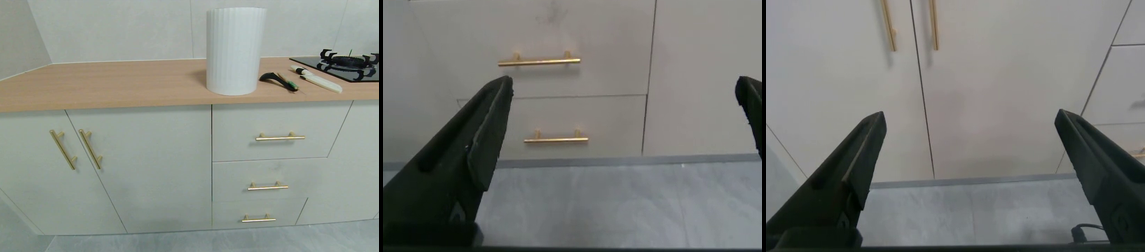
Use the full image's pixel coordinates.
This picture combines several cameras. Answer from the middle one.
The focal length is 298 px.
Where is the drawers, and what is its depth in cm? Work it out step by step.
Pixel: (533, 28)
Endpoints: (432, 47), (649, 44)
Apparent size = √((649 - 432)² + (47 - 44)²) = 217 px
True size ≈ 40.8 cm
Distance = focal length · true size / apparent size = 298 · 40.8 / 217 = 56.0 cm
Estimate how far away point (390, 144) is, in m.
0.760
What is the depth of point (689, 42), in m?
0.550
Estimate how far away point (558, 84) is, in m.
0.618
